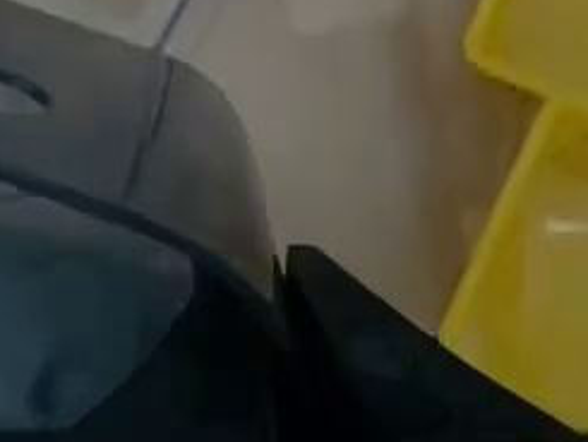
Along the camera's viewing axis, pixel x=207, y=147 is 12.0 centimetres out.
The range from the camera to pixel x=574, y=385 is 30.7 centimetres.
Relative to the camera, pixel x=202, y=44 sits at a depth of 30.3 centimetres.
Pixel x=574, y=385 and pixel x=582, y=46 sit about 12.7 centimetres from each other.
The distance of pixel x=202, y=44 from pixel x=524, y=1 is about 12.5 centimetres.
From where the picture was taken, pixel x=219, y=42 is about 30.3 centimetres away.
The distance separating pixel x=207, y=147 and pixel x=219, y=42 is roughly 19.2 centimetres.
